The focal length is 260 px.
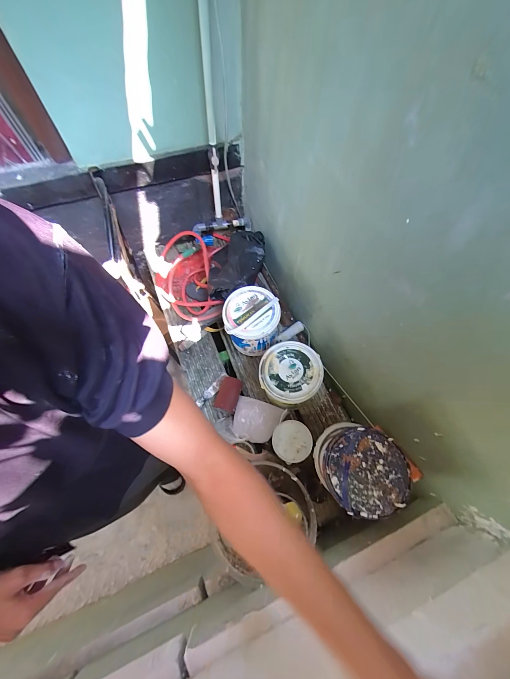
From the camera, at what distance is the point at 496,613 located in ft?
0.97

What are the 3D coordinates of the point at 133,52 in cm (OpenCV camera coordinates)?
(-30.0, -70.6, 64.7)

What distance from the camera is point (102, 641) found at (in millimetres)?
679

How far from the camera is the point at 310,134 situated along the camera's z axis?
712mm

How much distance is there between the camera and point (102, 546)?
1.17 metres

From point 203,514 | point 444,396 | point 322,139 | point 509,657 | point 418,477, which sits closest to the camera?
point 509,657

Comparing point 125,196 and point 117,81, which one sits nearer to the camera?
point 117,81

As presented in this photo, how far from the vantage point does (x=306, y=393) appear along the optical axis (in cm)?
72.0

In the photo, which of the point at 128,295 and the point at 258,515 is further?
the point at 258,515

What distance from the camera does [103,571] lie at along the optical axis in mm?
1149

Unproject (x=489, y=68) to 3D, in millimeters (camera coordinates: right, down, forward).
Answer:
(229, -265, 257)

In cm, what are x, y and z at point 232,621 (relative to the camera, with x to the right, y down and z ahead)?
(-4.3, 53.8, 50.1)

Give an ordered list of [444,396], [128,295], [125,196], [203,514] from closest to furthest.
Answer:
[128,295] → [444,396] → [125,196] → [203,514]

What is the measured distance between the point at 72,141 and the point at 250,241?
0.57m

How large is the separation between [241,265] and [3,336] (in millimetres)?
794

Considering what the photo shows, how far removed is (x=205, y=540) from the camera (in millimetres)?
1189

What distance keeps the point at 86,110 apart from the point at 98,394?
0.86 metres

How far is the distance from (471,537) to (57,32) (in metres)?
1.34

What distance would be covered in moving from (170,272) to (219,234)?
0.27 m

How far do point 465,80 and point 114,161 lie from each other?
0.85 m

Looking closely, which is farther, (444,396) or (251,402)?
(251,402)

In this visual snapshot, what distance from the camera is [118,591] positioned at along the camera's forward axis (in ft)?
3.65

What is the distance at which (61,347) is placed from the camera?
0.17 m
